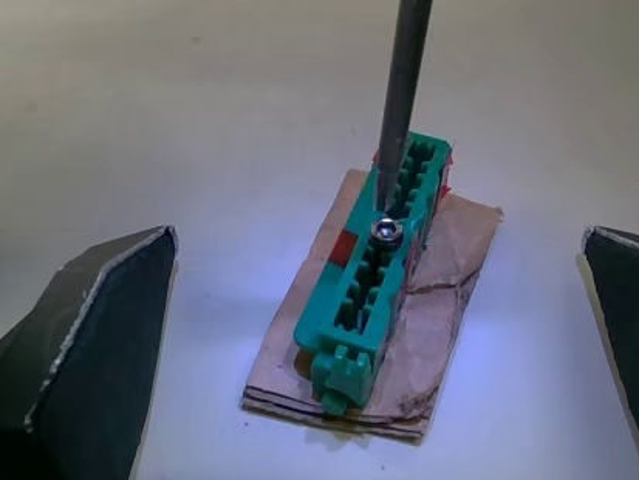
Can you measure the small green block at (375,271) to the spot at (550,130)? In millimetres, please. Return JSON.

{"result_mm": 56}

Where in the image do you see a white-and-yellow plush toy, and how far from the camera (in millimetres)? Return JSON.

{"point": null, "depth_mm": null}

